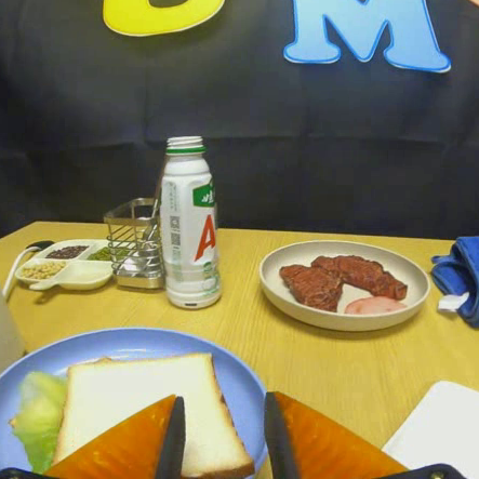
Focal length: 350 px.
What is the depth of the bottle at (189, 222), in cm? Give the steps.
Real size ≈ 5.6 cm
Endpoints: (159, 224), (215, 221)
Apparent size = √((215 - 159)² + (224 - 221)²) = 56 px
Distance = focal length × real size / apparent size = 350 × 5.6 / 56 = 35.0 cm
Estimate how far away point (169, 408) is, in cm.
13.0
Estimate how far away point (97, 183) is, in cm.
68.1
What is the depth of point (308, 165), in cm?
63.4
